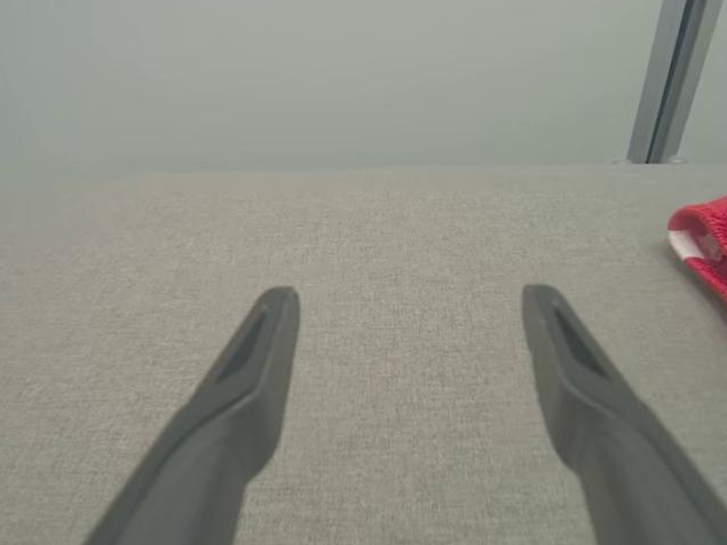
Would you say the spot at pixel <713, 300> lies more than 5 inches from where the camera is? Answer in JSON. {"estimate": true}
Would you say the spot at pixel <463, 203> lies more than 6 inches from where the camera is? Answer in JSON. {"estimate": true}
Would you say the spot at pixel <410, 404> lies more than 20 inches from where the camera is? Answer in JSON. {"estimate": false}
Would you say the spot at pixel <697, 448> lies more than 15 inches from where the camera is? Answer in JSON. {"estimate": false}
Would you say the spot at pixel <577, 279> lies more than 26 inches from where the camera is? Answer in JSON. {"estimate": false}
Would you say the spot at pixel <183, 199> lies more than 30 inches from where the camera is? Answer in JSON. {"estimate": false}
Depth reading at the spot at pixel <350, 394>, in inches? Answer in JSON. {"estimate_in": 8.7}
Distance between the spot at pixel <697, 448> and the spot at pixel <410, 404> please
(in inches) Answer in JSON. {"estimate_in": 4.0}
